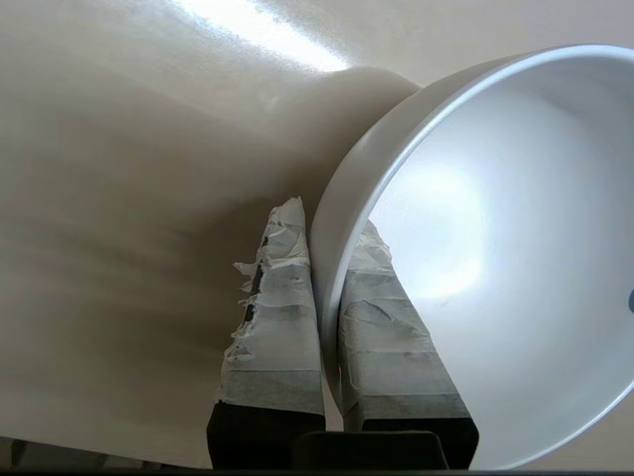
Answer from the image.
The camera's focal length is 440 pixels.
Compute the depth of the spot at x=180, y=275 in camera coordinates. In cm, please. 16.3 cm
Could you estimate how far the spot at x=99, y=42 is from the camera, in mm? 131 mm
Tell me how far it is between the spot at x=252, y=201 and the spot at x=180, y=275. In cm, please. 3.9 cm
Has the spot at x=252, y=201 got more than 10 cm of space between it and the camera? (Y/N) Y
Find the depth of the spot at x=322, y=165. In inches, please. 6.5 in
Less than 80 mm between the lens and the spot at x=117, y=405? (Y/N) N
